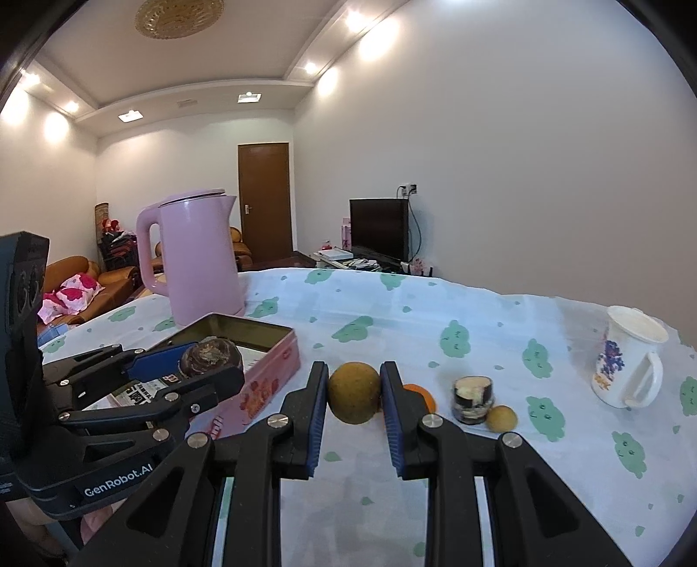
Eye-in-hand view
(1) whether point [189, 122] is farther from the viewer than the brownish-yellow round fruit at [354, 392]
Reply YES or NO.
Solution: YES
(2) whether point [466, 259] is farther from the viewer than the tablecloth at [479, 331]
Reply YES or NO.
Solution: YES
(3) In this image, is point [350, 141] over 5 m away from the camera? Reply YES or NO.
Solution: NO
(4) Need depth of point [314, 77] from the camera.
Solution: 2.693 m
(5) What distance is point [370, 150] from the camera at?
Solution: 2.099 m
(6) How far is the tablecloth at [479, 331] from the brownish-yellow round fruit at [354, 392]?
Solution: 0.298 m
